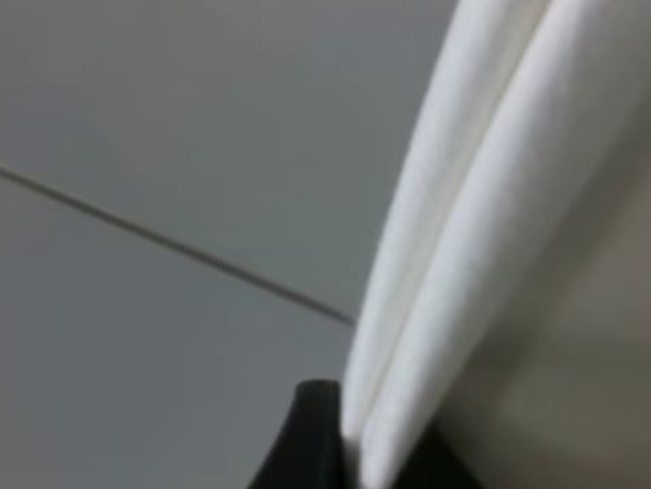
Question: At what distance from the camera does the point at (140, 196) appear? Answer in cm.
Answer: 47.1 cm

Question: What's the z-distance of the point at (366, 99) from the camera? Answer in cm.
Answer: 41.1 cm

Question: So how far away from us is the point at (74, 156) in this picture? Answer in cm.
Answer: 46.1 cm

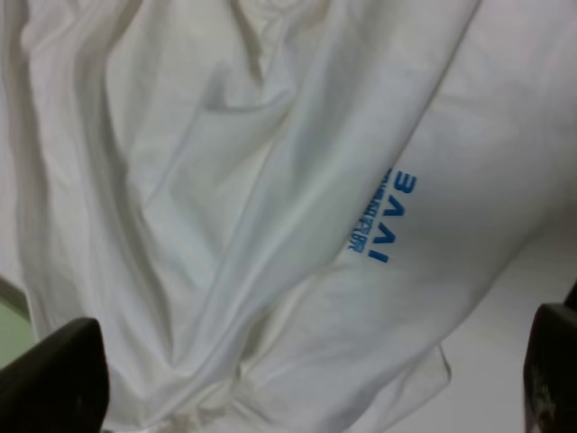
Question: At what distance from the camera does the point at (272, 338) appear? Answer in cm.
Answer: 31.1 cm

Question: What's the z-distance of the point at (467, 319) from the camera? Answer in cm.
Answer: 30.8 cm

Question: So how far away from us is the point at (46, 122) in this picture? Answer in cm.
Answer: 32.7 cm

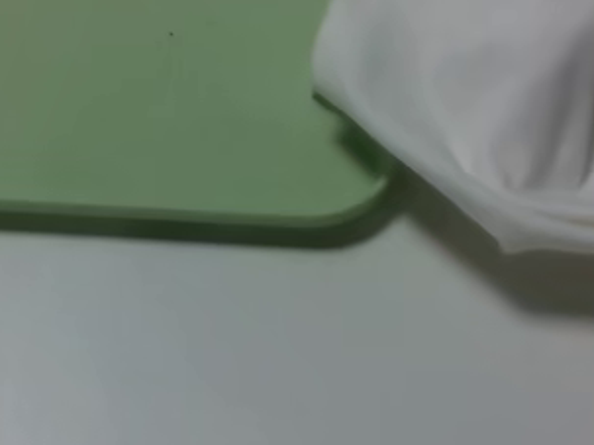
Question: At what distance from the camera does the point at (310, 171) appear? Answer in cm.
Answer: 41.8 cm

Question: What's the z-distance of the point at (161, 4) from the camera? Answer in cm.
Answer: 45.5 cm

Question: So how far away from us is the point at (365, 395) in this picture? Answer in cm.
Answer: 37.5 cm

